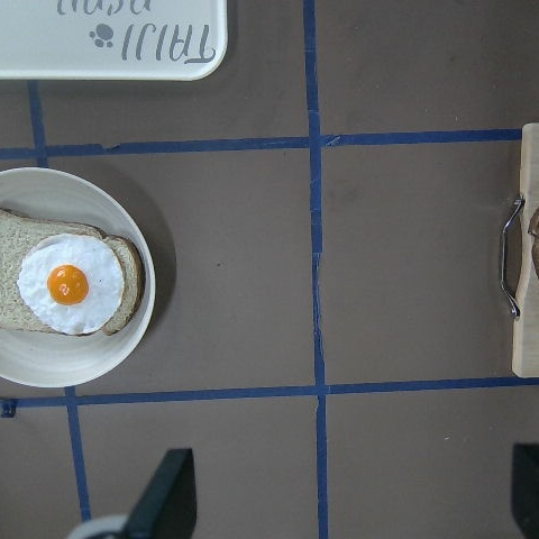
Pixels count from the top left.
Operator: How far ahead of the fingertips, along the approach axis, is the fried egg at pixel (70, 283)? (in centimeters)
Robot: 30.2 cm.
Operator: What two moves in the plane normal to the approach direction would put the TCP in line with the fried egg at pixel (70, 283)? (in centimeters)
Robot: Left 22.6 cm, then up 1.8 cm.
